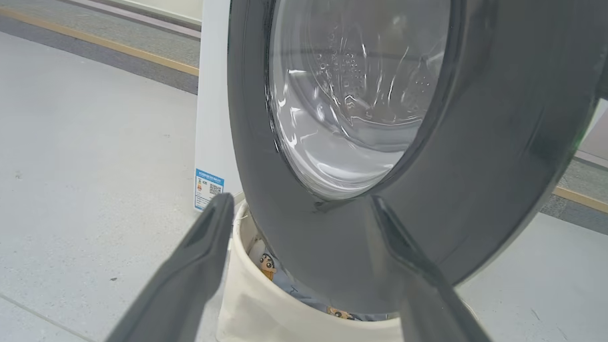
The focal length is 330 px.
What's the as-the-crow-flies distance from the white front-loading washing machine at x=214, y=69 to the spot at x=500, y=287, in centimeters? Roughly 82 cm
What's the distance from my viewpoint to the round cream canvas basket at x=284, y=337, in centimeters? Roughly 45 cm
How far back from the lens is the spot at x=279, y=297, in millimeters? Roughly 399 mm
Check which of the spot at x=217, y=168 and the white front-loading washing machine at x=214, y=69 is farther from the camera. The spot at x=217, y=168
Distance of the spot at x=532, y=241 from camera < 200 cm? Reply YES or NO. YES
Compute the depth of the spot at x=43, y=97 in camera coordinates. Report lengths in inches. Roughly 41 in
